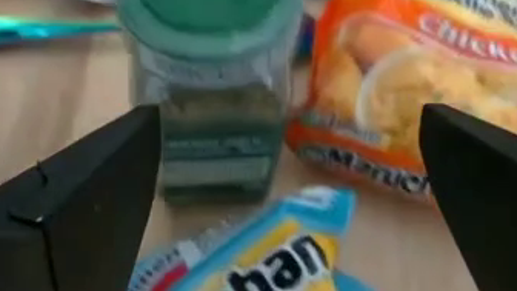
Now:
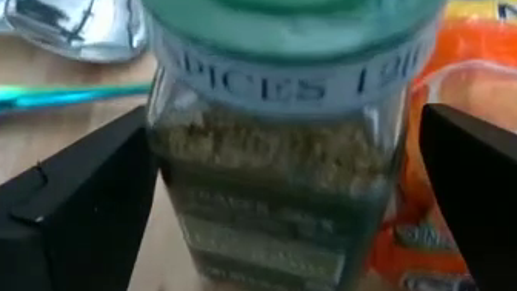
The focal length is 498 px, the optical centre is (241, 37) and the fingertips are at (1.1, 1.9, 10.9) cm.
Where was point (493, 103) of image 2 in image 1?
[375, 43]
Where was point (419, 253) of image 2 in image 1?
[309, 128]
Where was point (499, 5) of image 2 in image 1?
out of view
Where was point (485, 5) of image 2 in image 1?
out of view
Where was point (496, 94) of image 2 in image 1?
[377, 35]
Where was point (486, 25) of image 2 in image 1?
out of view
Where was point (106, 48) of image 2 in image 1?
out of view
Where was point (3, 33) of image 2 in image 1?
out of view
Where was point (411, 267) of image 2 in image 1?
[310, 142]
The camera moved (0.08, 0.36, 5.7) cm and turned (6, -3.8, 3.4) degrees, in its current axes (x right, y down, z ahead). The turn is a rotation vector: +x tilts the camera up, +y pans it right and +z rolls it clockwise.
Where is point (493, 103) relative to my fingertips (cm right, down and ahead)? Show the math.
Same point in image 1: (375, 43)
Lens distortion: small
Corrected for the turn = (375, 43) rotated by (-6, 3.8, -3.4) degrees = (414, 87)
Shift in x = 414 - 493 = -79 px
Pixels from centre = 414 - 241 = 173 px
Depth = (focal length × move right - pixels from centre × move ahead) / shift = (498 × 0.08 - 173 × 5.7) / (-79) = (39.84 - 986.1) / (-79) = -946.26 / (-79) = 12.0 cm
Right of the camera = (x - centre x) × depth / focal length = (493 - 241) × 12.0 / 498 = 6.1 cm
Down from the camera = (y - centre y) × depth / focal length = (103 - 37) × 12.0 / 498 = 1.6 cm
Offset = (right, down, depth) - fingertips = (6.1, 1.6, 12.0) - (1.1, 1.9, 10.9) = (5.0, -0.3, 1.1) cm
Between the fingers? no
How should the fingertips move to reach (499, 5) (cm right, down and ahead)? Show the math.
Same point in image 1: out of view, so can't triangulate
Estimated depth ≈ 14.1 cm
Right of the camera = (x - centre x) × depth / focal length = (499 - 241) × 14.1 / 498 = 7.3 cm
Down from the camera = (y - centre y) × depth / focal length = (5 - 37) × 14.1 / 498 = -0.9 cm
Offset = (right, down, depth) - fingertips = (7.3, -0.9, 14.1) - (1.1, 1.9, 10.9) = (6.2, -2.8, 3.2) cm
Between the fingers? no
